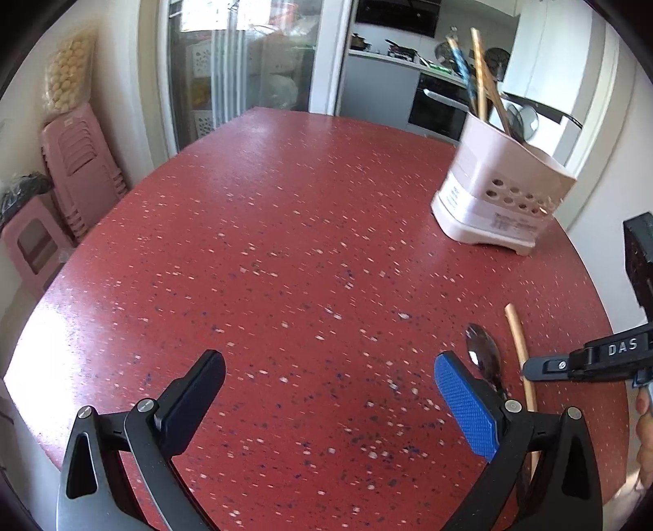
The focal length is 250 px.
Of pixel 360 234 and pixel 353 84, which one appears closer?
pixel 360 234

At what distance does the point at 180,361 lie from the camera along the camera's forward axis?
5.46 inches

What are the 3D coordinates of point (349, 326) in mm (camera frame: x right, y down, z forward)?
(14, 32, 172)

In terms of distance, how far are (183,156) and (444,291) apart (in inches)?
16.25

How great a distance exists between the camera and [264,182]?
278 millimetres

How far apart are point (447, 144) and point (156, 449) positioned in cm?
68.9

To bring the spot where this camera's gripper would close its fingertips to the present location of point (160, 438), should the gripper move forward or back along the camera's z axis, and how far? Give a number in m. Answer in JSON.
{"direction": "back", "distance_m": 0.079}

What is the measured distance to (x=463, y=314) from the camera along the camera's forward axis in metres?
0.189

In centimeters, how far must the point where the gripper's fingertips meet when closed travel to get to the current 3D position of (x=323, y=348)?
3.1

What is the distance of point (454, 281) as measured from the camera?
21.2 centimetres

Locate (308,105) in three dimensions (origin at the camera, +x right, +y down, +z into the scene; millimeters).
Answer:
(-55, -461, 554)

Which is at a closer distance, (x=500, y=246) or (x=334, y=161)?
(x=500, y=246)

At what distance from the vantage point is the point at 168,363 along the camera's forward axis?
0.136 meters

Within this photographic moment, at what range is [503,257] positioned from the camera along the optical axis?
24.8 cm

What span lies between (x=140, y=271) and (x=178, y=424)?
6.94 inches

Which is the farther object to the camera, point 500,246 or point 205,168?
point 205,168

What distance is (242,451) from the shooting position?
112mm

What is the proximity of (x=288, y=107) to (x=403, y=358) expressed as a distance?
0.771 meters

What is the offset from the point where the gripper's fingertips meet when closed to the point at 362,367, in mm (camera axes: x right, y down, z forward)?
(22, 22, 24)

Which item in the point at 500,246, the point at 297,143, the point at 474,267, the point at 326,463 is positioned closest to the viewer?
the point at 326,463

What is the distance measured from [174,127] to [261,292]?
986 mm

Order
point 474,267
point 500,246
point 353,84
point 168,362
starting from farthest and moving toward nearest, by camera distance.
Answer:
point 353,84, point 500,246, point 474,267, point 168,362

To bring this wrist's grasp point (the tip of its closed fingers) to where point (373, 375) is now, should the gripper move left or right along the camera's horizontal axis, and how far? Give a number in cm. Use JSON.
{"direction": "right", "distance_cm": 2.8}

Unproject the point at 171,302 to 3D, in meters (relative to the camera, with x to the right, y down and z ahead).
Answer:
(-0.121, 0.017, 0.165)

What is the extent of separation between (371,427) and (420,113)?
2035mm

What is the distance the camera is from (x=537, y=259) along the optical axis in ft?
0.862

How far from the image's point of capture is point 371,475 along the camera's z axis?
110 millimetres
